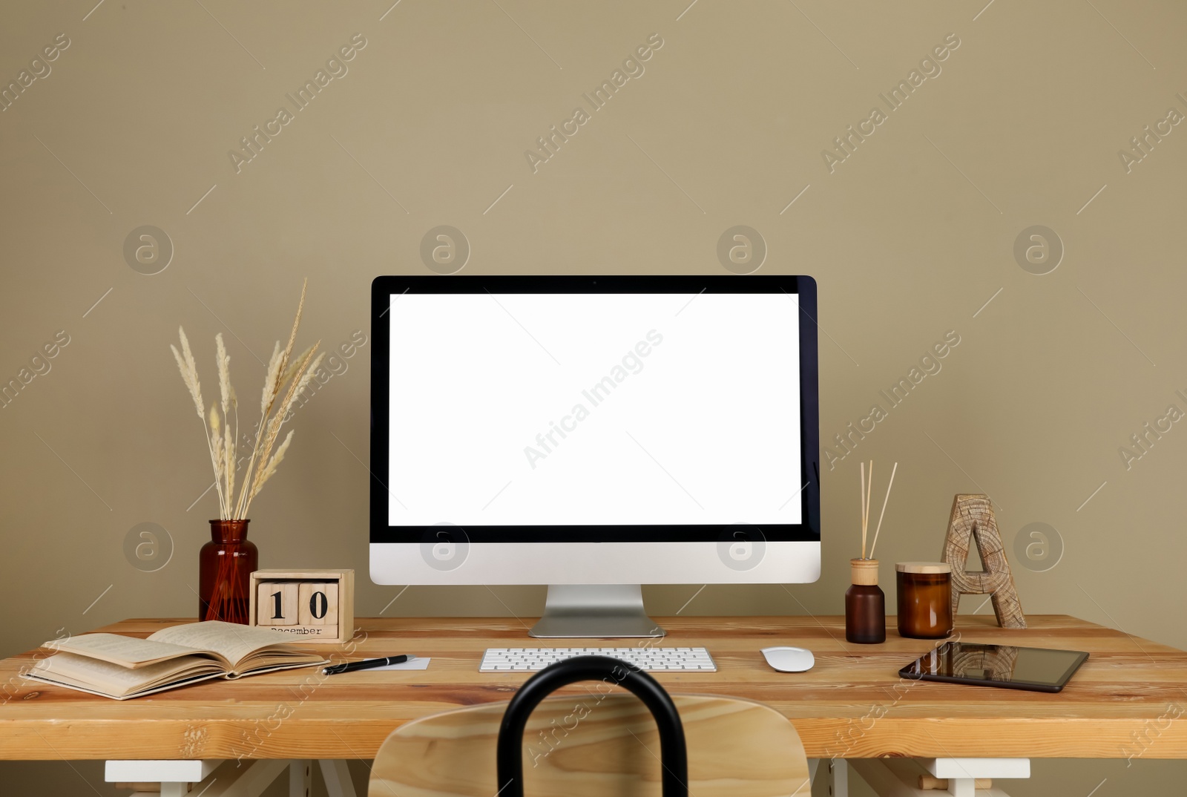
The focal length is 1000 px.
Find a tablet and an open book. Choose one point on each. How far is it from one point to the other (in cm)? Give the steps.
Tablet: pixel (996, 666), depth: about 122.8 cm
Open book: pixel (168, 658), depth: about 117.5 cm
Gap across the image: about 99.6 cm
Depth gap = 122.8 - 117.5 = 5.3 cm
Total distance = sqrt(gap across the image^2 + depth gap^2) = sqrt(99.6^2 + 5.3^2) = 99.7 cm
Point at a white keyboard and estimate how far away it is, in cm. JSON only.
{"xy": [626, 654], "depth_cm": 128.2}
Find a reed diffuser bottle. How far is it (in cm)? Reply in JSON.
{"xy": [866, 576], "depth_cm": 143.1}
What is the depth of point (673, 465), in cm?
145.3
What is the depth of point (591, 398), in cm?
145.7
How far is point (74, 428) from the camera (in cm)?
187.3
